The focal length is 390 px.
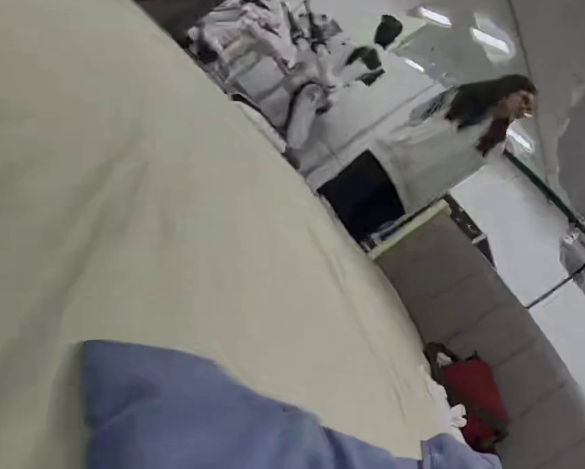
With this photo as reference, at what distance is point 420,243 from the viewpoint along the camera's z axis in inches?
56.32

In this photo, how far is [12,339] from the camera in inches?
3.85

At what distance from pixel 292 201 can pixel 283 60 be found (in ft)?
11.278

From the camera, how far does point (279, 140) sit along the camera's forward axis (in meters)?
2.675

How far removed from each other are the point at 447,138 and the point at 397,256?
0.635m

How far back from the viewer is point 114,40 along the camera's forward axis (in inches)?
16.94

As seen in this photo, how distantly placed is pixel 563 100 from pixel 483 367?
299.89 inches

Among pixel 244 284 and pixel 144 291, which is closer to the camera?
pixel 144 291

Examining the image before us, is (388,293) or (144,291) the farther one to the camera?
(388,293)

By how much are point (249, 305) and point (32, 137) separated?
7.03 inches

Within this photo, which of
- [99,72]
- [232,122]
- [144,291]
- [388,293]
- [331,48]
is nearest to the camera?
[144,291]

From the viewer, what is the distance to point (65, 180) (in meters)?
0.174

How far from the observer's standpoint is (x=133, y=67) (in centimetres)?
41.5

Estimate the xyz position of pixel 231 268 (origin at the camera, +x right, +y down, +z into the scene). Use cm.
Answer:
(-4.5, 2.4, 28.6)

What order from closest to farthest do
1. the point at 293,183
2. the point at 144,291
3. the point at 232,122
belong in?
the point at 144,291, the point at 232,122, the point at 293,183

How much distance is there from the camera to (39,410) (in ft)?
0.297

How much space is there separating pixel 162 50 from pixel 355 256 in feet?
2.291

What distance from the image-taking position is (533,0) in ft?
16.717

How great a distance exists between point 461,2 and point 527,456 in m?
8.109

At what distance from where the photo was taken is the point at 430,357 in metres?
1.026

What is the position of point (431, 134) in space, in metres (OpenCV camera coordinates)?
(0.618, -0.457, 1.688)

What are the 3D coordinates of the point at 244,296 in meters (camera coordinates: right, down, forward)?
(-0.034, 0.044, 0.277)
